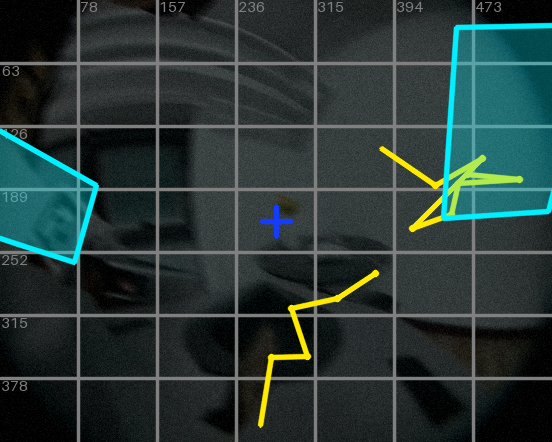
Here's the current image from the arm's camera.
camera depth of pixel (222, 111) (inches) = 32
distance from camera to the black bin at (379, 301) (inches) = 30
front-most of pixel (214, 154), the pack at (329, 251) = pack at (329, 251)
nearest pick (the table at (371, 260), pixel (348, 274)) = pixel (348, 274)
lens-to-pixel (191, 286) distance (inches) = 5
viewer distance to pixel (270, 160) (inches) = 43
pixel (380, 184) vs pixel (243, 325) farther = pixel (380, 184)
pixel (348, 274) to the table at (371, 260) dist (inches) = 7
